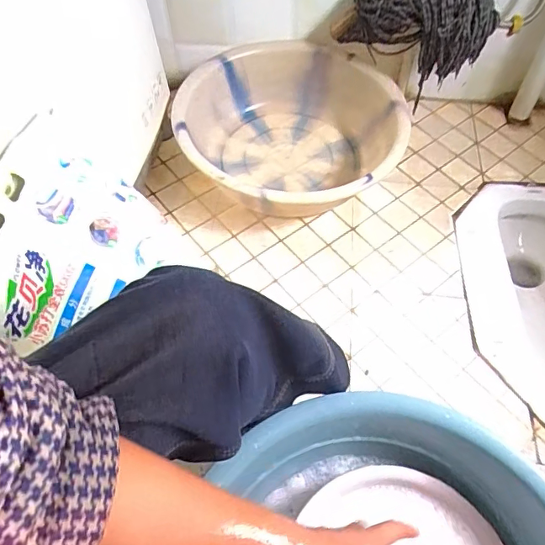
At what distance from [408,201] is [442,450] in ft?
2.018

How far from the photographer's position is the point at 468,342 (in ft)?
2.906

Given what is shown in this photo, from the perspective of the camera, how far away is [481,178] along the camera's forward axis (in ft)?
3.729

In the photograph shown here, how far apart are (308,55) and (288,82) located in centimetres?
8.2

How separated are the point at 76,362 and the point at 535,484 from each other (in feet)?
1.756

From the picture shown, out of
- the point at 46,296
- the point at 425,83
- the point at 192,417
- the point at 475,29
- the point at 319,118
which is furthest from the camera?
the point at 319,118

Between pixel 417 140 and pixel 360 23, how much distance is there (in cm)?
31.1

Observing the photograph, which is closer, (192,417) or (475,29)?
(192,417)

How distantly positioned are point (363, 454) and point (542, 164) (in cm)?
90.0

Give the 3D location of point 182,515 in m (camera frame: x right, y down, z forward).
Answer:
(-0.060, 0.164, 0.318)

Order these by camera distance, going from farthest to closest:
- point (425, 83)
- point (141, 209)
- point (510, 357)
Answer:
1. point (425, 83)
2. point (510, 357)
3. point (141, 209)

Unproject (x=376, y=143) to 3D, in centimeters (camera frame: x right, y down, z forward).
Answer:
(24.4, -30.3, 111.1)

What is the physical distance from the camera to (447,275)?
38.53 inches

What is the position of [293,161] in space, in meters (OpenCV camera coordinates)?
(0.053, -0.272, 1.162)

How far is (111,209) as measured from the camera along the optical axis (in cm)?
68.5

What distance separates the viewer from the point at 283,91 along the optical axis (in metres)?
1.228

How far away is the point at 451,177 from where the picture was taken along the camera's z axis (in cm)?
112.7

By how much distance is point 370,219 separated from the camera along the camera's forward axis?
104.5 cm

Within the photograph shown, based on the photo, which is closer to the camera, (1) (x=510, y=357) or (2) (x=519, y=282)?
(1) (x=510, y=357)

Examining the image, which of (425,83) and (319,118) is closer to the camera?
(425,83)

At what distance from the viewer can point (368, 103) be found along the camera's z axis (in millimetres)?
1239

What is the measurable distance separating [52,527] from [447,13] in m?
1.075

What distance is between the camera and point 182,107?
1124 mm
